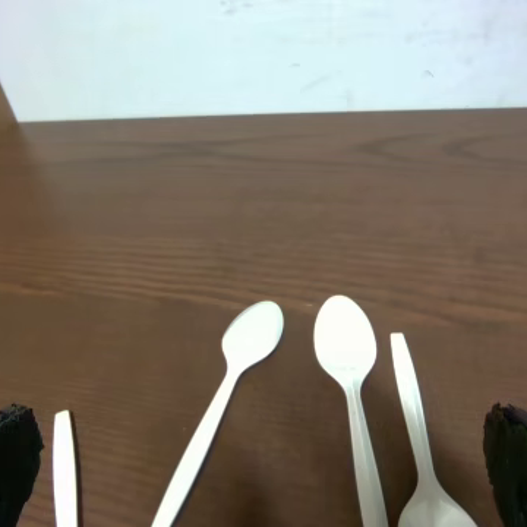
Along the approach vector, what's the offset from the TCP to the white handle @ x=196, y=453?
Something like 4.6 in.
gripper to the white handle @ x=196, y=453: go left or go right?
Pretty sure it's left.
